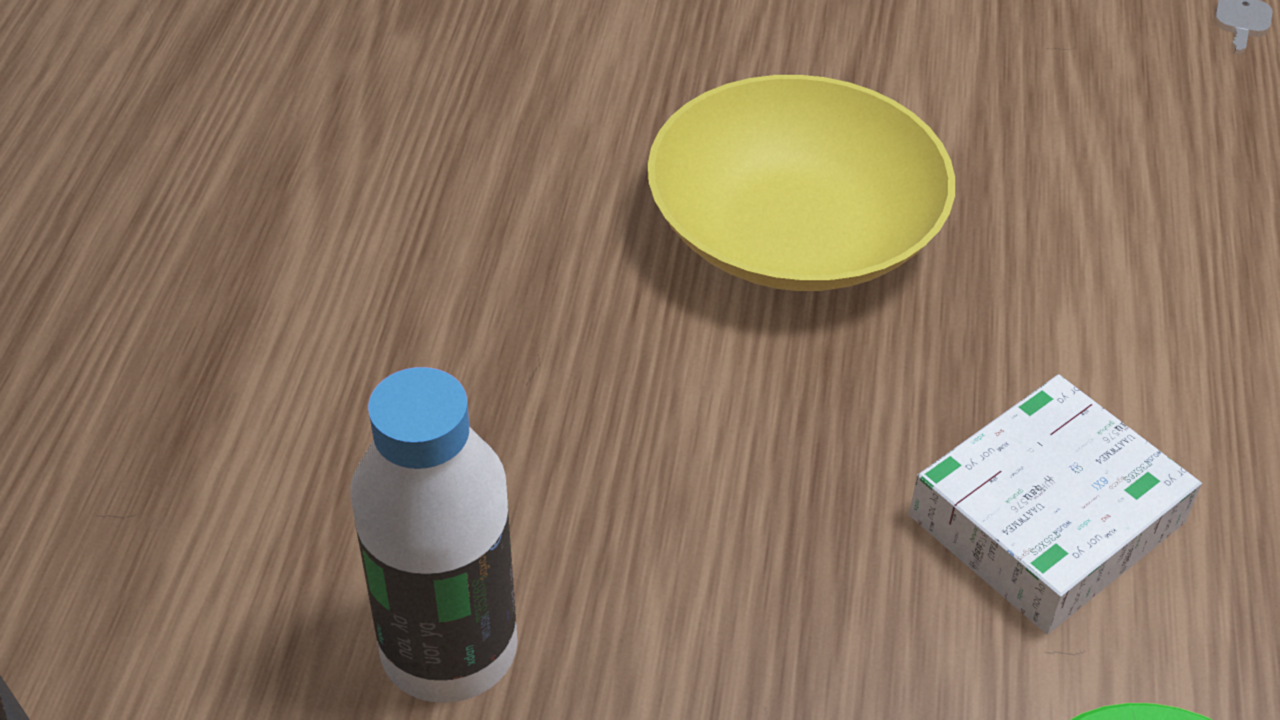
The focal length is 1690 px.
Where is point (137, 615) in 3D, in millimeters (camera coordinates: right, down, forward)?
(-185, 94, 621)

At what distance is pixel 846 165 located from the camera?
78.2 centimetres

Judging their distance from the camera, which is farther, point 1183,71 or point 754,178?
point 1183,71

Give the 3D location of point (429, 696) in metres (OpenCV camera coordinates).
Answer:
(-0.074, 0.119, 0.596)

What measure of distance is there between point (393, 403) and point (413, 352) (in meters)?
0.196

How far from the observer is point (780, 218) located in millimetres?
763

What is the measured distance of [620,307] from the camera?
2.395ft

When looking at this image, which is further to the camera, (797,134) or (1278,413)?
(797,134)

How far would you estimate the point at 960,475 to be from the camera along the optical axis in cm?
63.7

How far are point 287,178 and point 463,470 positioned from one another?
0.992 ft

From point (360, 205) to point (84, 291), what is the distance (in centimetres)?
12.6

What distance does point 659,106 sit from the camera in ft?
2.693

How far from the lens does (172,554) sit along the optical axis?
640mm

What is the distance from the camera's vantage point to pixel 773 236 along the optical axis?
75.5 cm

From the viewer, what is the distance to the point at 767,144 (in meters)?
0.787

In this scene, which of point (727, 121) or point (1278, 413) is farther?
point (727, 121)

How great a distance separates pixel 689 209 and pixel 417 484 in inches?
10.69

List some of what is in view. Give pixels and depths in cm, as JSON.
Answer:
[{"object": "bowl", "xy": [801, 181], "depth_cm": 78.0}, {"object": "key", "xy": [1243, 20], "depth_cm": 86.8}]
